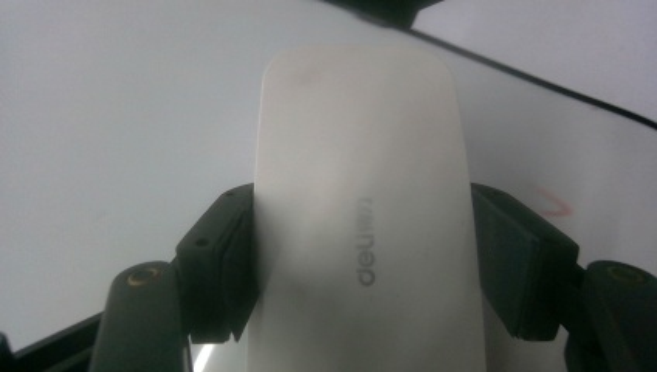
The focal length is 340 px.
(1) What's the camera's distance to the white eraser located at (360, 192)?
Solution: 9 centimeters
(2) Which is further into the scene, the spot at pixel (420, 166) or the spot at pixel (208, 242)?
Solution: The spot at pixel (420, 166)
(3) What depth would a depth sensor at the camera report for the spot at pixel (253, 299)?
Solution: 9 centimeters
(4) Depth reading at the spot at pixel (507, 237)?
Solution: 8 centimeters
